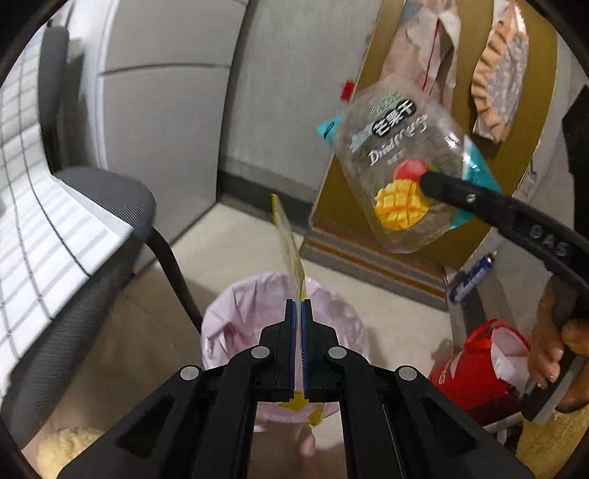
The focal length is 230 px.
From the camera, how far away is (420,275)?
0.95m

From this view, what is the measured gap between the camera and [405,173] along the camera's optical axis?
13.9cm

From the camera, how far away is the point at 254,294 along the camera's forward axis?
40.2 centimetres

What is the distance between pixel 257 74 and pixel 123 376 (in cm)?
107.0

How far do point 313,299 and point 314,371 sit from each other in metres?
0.37

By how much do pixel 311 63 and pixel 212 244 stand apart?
762mm

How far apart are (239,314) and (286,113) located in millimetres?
719

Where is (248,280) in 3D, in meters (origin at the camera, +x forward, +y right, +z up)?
(0.386, -0.084, -0.051)

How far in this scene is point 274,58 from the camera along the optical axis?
600 millimetres

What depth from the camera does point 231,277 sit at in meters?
0.73

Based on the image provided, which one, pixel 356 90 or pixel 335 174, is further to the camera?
pixel 335 174

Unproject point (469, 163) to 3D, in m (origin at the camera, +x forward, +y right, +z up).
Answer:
(0.104, 0.109, 0.055)

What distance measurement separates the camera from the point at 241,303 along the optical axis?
38.4 centimetres

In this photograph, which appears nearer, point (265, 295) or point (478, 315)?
point (265, 295)

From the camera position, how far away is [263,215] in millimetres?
1015

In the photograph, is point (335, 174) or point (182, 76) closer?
point (182, 76)

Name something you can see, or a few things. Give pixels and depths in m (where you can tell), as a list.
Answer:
- mango bag (401, 165): 0.141 m
- yellow wrapper (289, 243)

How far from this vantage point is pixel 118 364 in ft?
1.35
